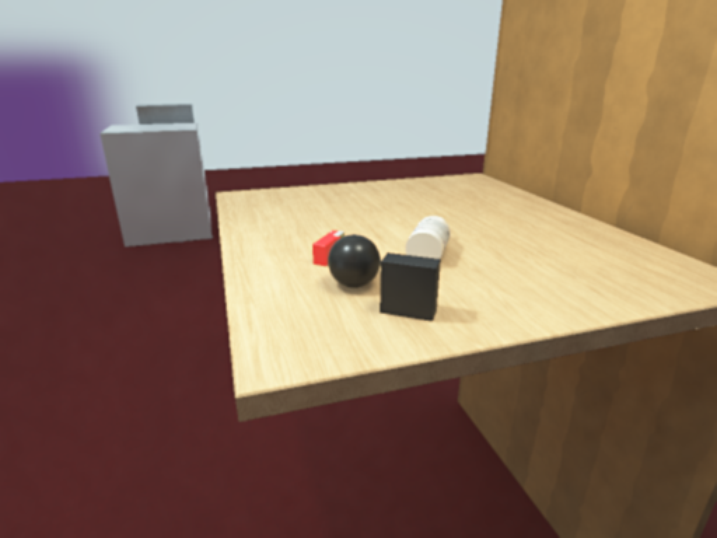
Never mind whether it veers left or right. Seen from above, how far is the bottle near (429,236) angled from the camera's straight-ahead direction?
19°
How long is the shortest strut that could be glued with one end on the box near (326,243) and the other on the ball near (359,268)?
3.7 centimetres
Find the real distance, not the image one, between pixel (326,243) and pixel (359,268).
11.0 centimetres
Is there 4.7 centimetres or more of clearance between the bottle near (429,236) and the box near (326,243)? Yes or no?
yes
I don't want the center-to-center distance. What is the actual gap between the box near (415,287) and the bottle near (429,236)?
11.8 centimetres
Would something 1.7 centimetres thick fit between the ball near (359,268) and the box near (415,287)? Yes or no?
yes
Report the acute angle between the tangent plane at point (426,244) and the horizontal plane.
90°
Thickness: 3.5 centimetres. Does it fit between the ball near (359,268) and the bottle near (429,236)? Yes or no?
yes
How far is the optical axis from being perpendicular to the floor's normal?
24°
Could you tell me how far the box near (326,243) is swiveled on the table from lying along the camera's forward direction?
23°
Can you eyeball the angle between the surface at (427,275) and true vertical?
0°
